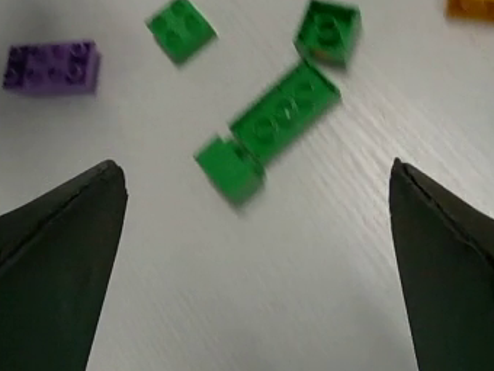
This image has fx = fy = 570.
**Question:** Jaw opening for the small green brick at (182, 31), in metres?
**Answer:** 0.032 m

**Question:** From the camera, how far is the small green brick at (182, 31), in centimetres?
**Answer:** 36.2 cm

